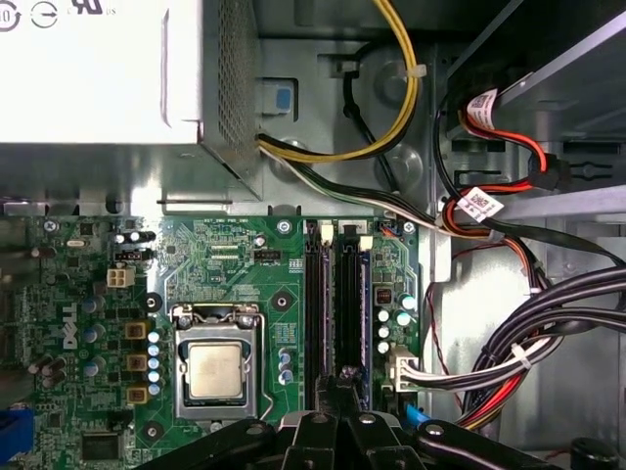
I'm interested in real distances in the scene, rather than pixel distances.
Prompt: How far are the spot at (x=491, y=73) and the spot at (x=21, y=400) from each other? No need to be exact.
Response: About 12 in.

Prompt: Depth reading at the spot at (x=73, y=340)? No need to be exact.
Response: About 9 in.

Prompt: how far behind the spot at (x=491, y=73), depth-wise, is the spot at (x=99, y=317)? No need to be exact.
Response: About 2 in.

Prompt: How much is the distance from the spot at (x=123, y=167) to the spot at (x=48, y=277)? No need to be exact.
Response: About 6 in.

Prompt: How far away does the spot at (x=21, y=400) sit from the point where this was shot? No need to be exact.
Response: About 9 in.

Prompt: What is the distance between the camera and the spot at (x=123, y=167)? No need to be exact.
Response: About 4 in.

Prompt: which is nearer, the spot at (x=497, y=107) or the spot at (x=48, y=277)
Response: The spot at (x=497, y=107).

